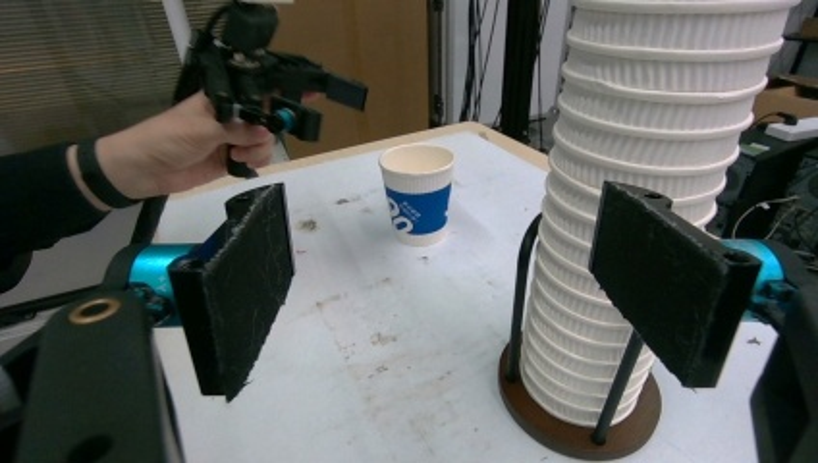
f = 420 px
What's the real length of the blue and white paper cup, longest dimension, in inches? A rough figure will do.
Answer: It measures roughly 4 in.
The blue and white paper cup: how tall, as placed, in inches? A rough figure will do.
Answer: I'd say 4 in.
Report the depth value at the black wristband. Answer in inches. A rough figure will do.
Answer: Its depth is about 13 in.
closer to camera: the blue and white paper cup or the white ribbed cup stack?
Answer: The white ribbed cup stack is closer to the camera.
